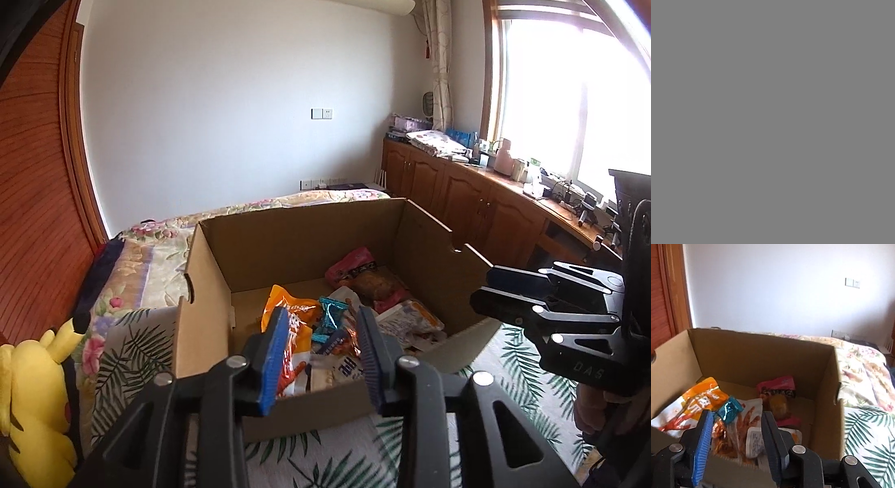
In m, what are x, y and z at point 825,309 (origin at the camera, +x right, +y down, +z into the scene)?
(0.586, -0.604, 1.805)

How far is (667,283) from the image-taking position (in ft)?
3.118

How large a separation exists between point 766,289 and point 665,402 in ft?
5.814

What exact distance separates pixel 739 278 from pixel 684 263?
0.743 m

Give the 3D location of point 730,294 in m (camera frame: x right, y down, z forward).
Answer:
(-0.465, -0.835, 1.901)

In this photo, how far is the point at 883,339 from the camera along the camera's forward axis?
1.807 m

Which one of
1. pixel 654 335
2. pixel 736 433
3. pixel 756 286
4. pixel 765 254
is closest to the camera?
pixel 736 433

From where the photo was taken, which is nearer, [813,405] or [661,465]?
[661,465]

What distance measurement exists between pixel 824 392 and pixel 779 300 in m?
1.753

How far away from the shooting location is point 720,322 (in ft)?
6.954

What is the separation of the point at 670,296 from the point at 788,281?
1196 mm

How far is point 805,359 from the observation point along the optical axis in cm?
31.6

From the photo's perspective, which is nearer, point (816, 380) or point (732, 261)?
point (816, 380)

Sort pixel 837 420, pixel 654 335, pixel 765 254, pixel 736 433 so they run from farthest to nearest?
pixel 765 254, pixel 654 335, pixel 736 433, pixel 837 420

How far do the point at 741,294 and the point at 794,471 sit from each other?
203.8 centimetres

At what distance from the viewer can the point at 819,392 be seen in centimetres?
32.3

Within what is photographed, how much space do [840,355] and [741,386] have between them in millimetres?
856

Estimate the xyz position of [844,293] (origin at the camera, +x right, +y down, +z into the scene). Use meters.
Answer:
(0.796, -0.749, 1.668)

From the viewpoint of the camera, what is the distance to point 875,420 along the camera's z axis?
308 mm

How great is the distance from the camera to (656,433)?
5.30 inches

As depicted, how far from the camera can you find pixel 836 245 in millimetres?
1414

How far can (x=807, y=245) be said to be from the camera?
147.5cm
